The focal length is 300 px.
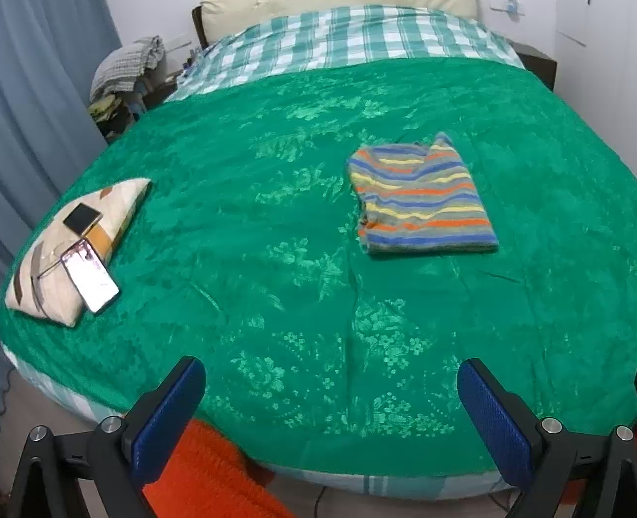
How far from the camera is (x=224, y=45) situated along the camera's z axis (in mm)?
1393

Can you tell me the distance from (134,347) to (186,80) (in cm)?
173.3

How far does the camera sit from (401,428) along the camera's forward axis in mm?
264

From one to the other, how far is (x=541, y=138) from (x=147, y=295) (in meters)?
0.847

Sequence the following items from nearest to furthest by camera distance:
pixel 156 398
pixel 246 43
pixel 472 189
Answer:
pixel 156 398
pixel 472 189
pixel 246 43

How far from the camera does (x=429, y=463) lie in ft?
0.830

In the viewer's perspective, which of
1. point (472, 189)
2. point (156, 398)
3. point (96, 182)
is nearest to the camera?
point (156, 398)

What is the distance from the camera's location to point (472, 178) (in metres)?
0.453

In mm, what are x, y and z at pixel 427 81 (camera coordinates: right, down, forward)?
(327, -549, 769)

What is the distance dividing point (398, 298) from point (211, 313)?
243mm

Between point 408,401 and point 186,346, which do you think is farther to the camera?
point 186,346

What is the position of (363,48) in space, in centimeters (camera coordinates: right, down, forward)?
(19.0, -93.4, 109.6)

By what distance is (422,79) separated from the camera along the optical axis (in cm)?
78.5

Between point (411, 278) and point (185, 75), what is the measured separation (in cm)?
192.9

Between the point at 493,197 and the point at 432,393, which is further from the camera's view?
the point at 493,197

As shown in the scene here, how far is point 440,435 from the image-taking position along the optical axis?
0.253 meters

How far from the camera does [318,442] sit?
11.05 inches

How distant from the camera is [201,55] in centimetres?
149.7

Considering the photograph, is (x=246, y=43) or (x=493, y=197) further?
(x=246, y=43)

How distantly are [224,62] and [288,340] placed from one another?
160.8cm

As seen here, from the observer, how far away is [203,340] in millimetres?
358

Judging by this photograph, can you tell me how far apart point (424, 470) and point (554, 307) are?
0.249 meters

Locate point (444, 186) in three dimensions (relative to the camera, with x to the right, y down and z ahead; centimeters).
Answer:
(18.8, -11.0, 41.8)
